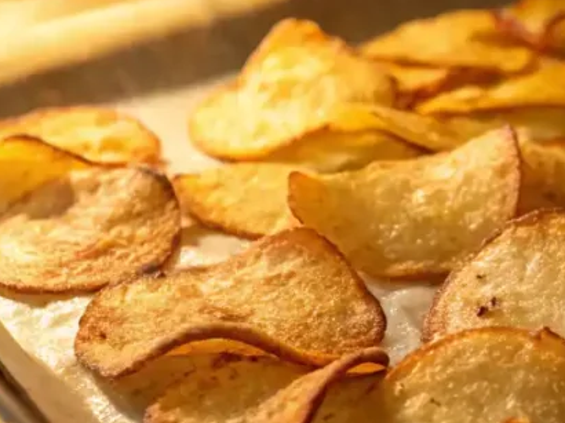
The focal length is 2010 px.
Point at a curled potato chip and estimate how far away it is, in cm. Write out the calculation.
Location: (236, 307)
Endpoints: (79, 327), (370, 294)
Size in pixels = √((370 − 79)² + (327 − 294)²) = 293 px
Actual size ≈ 6.4 cm
Depth = focal length × actual size ÷ size in pixels = 2010 × 6.4 ÷ 293 = 43.9 cm
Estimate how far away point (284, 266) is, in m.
0.450
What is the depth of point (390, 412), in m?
0.405
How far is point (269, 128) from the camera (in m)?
0.517
